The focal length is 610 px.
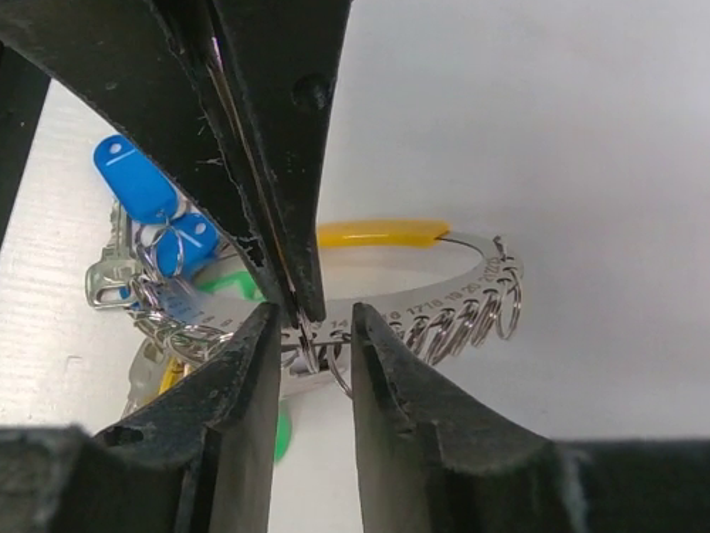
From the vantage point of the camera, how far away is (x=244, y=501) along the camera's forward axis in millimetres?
76

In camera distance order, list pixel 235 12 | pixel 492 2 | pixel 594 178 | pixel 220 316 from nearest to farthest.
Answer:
1. pixel 235 12
2. pixel 220 316
3. pixel 594 178
4. pixel 492 2

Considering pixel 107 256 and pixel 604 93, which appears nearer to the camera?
pixel 107 256

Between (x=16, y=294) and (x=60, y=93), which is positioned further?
(x=60, y=93)

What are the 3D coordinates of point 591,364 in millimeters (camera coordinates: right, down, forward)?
(100, 41, 266)

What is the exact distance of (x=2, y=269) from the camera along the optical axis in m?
0.242

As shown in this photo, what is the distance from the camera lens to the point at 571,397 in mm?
260

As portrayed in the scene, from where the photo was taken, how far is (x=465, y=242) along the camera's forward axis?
271mm

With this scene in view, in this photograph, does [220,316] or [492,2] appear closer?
[220,316]

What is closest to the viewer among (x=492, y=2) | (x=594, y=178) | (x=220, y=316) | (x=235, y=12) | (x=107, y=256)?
(x=235, y=12)

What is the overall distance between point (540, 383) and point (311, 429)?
0.319 feet

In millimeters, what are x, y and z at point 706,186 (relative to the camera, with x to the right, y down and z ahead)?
(169, -38, 300)

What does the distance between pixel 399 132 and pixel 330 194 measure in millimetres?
46

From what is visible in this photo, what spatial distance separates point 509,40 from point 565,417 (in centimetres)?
18.4

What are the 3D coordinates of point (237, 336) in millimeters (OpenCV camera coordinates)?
(-23, 14, 119)

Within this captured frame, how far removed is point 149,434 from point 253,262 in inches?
2.76

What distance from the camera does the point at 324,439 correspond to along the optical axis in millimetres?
241

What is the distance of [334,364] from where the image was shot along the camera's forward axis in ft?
0.589

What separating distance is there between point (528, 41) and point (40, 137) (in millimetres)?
240

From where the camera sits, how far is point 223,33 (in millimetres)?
86

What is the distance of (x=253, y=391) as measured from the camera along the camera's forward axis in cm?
9.3

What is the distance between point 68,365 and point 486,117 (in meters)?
0.216

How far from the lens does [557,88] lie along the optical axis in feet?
1.002
